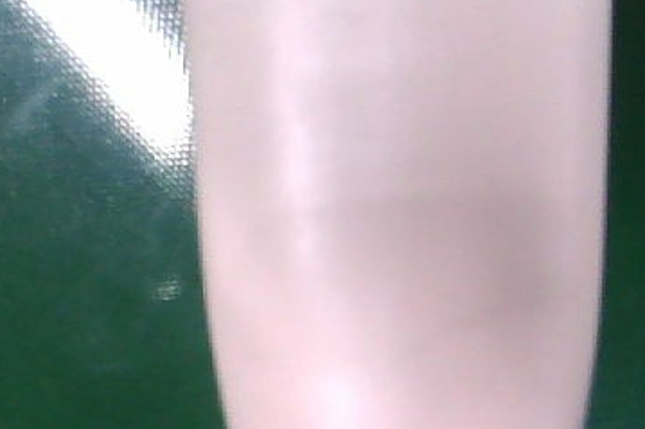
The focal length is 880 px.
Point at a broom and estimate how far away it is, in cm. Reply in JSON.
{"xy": [394, 275], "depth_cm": 7.4}
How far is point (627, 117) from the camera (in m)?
0.145
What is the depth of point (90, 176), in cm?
14.8
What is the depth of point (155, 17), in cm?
14.0
